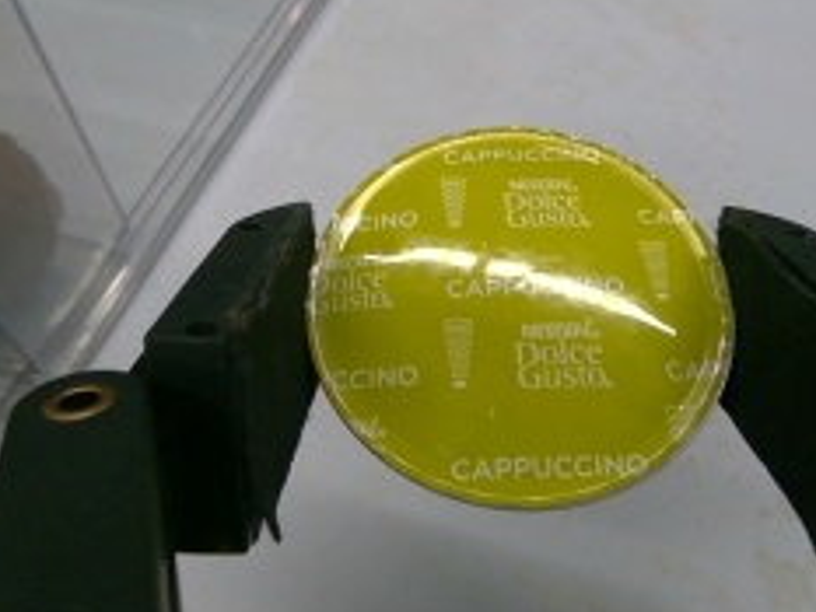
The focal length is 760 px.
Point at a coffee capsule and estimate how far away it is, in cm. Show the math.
Pixel: (520, 319)
Edge pixels: (309, 319), (730, 319)
Apparent span = 730 − 309 = 421 px
Physical span ≈ 4.6 cm
Distance = focal length × physical span ÷ apparent span = 760 × 4.6 ÷ 421 = 8.3 cm
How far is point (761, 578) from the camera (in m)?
0.160
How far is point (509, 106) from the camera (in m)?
0.246
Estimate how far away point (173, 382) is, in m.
0.068
